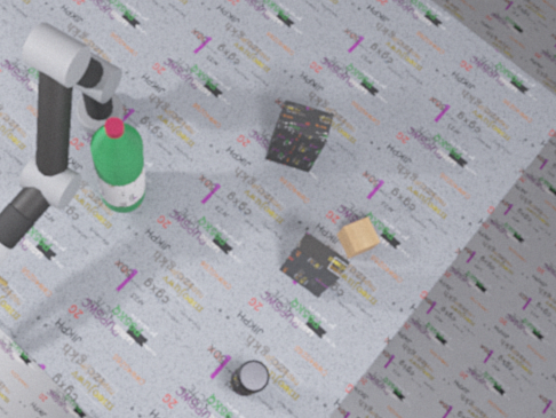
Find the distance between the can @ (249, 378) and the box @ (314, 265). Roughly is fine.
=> 0.2 m
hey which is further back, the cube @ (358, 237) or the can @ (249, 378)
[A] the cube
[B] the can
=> A
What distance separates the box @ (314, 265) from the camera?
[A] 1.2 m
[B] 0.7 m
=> A
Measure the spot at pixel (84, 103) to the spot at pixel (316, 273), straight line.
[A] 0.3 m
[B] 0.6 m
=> B
